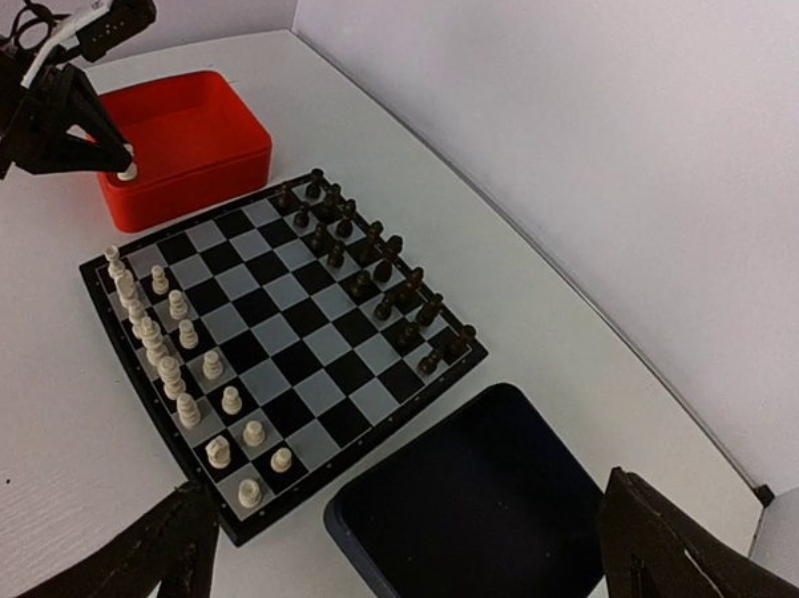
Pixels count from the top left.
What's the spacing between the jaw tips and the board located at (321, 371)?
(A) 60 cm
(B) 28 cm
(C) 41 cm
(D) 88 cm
B

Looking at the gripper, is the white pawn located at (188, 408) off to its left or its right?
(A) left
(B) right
A

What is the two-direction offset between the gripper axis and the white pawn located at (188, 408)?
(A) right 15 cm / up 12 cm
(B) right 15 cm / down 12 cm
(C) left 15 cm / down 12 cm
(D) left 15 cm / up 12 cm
C

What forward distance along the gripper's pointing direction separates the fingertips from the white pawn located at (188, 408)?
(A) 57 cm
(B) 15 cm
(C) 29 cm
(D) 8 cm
B

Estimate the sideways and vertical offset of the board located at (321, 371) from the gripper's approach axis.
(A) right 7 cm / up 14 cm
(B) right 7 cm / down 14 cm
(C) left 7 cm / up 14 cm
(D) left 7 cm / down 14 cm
D

